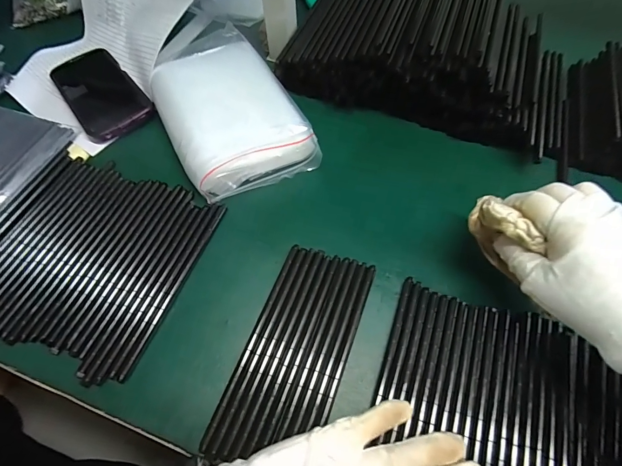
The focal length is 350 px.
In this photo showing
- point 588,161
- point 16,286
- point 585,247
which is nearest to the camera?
point 585,247

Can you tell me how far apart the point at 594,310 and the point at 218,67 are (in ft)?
1.357

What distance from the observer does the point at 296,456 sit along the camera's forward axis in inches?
8.68

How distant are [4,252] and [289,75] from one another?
1.138ft

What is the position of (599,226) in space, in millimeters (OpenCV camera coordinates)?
(175, -4, 211)

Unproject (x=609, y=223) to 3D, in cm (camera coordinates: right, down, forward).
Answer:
(18.4, -0.6, 21.5)

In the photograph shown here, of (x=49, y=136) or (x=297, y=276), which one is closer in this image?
(x=297, y=276)

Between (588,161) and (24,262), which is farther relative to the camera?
(588,161)

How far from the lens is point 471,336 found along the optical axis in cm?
28.0

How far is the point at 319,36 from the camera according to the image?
419mm

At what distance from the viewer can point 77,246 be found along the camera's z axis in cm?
33.2

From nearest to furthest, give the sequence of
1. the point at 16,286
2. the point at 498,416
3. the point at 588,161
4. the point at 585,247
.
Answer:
1. the point at 585,247
2. the point at 498,416
3. the point at 16,286
4. the point at 588,161

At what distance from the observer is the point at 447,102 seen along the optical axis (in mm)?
370

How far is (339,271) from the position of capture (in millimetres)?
311

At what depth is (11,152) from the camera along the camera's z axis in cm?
37.8

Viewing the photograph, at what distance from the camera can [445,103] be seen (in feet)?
1.221

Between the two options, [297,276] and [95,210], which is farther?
[95,210]

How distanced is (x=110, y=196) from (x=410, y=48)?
1.154 ft

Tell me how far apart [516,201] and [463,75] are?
17.5 cm

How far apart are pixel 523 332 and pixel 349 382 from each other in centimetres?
14.6

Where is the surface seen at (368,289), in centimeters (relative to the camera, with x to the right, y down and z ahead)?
(5.0, 4.9, 30.3)

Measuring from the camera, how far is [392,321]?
0.293 m

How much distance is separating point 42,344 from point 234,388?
6.54 inches
